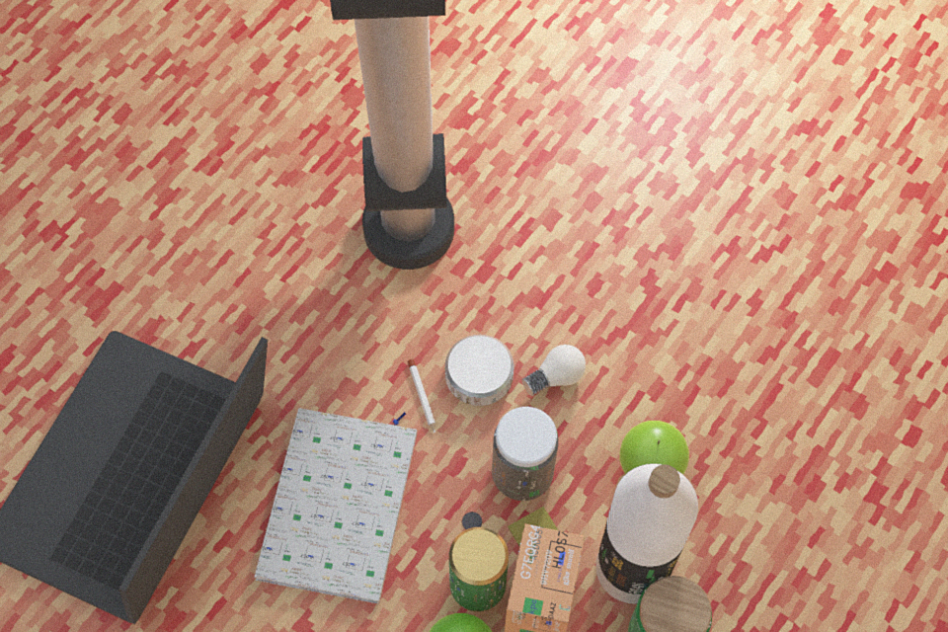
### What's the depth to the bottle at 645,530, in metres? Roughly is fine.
1.5

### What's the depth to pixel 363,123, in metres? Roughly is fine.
2.0

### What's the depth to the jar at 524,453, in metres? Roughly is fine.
1.7

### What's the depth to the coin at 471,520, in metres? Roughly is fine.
1.8

